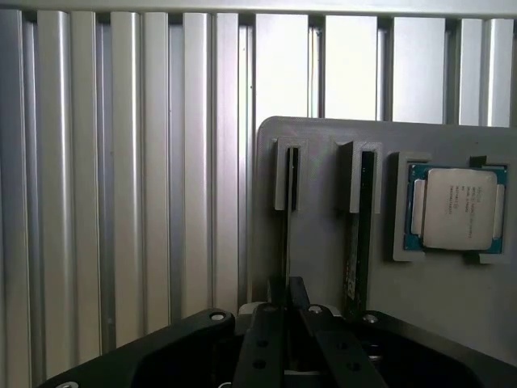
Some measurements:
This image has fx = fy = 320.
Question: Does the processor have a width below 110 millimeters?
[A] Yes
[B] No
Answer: A

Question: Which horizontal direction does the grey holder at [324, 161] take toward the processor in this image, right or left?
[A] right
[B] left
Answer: A

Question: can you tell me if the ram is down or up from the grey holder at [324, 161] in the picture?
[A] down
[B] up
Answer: A

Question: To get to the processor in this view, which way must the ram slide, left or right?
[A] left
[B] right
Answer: B

